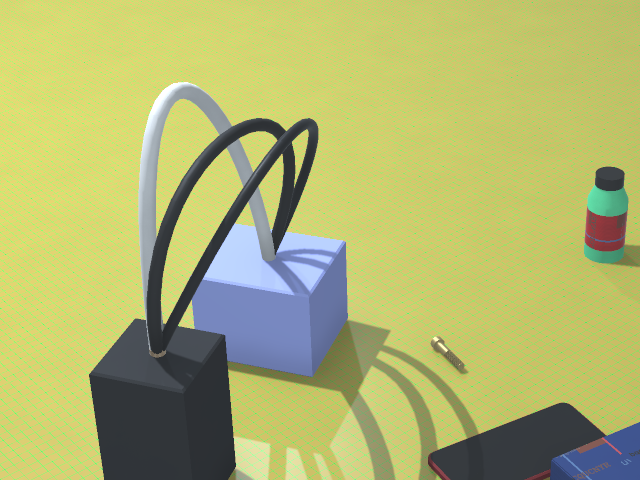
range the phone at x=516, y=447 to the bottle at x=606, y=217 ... 0.34 metres
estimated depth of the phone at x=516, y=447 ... 1.25 metres
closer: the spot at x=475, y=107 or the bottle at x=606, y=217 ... The bottle at x=606, y=217
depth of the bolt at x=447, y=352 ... 1.38 metres
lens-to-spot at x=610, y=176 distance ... 1.48 metres
